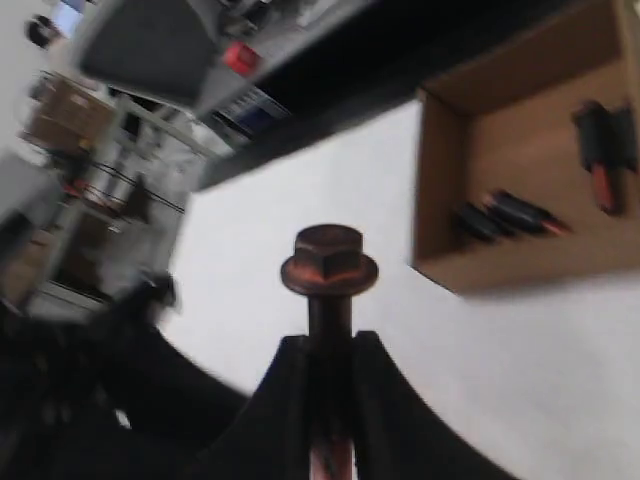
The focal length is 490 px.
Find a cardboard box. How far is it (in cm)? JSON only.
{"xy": [498, 130], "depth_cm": 38.4}
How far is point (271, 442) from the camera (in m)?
0.075
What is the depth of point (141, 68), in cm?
129.1
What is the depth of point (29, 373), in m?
0.187
